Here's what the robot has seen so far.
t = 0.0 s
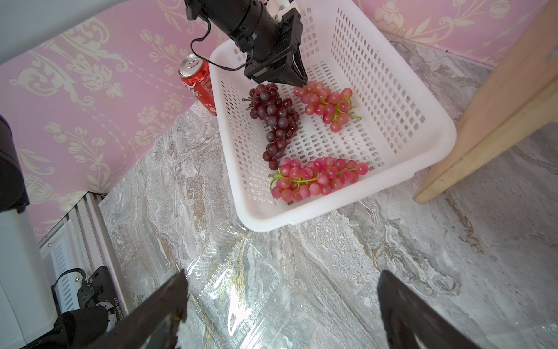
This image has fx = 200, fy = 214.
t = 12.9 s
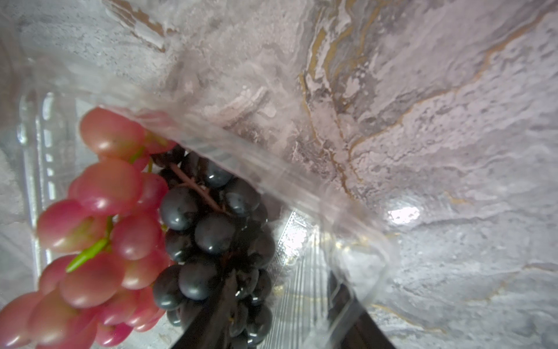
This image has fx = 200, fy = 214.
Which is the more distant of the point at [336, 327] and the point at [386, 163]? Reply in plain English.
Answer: Of the point at [336, 327] and the point at [386, 163], the more remote from the camera is the point at [386, 163].
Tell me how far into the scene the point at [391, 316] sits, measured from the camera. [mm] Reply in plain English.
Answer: In camera coordinates, the point at [391, 316] has a depth of 118 millimeters.
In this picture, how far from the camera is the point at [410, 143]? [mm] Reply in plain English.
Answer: In camera coordinates, the point at [410, 143] has a depth of 90 millimeters.
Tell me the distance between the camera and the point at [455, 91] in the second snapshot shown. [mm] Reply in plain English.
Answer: The camera is separated from the point at [455, 91] in the second snapshot shown by 81 millimeters.
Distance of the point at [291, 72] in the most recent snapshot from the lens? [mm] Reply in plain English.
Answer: The distance from the camera to the point at [291, 72] in the most recent snapshot is 95 millimeters.
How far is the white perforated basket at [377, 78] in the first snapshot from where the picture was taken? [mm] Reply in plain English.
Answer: The white perforated basket at [377, 78] in the first snapshot is at a depth of 296 millimeters.
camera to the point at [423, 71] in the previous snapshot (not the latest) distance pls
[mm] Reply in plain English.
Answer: The point at [423, 71] in the previous snapshot (not the latest) lies at roughly 355 millimeters from the camera.
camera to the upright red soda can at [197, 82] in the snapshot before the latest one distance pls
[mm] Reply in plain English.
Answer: The range from the camera to the upright red soda can at [197, 82] in the snapshot before the latest one is 370 millimeters.
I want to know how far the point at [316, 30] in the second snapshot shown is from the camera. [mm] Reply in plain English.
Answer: The depth of the point at [316, 30] in the second snapshot shown is 88 millimeters.
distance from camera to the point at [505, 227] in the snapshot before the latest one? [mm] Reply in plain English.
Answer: The range from the camera to the point at [505, 227] in the snapshot before the latest one is 249 millimeters.
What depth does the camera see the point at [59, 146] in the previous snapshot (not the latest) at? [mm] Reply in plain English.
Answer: The range from the camera to the point at [59, 146] in the previous snapshot (not the latest) is 424 millimeters.
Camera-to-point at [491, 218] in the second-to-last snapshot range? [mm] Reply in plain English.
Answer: The depth at the point at [491, 218] in the second-to-last snapshot is 256 millimeters.
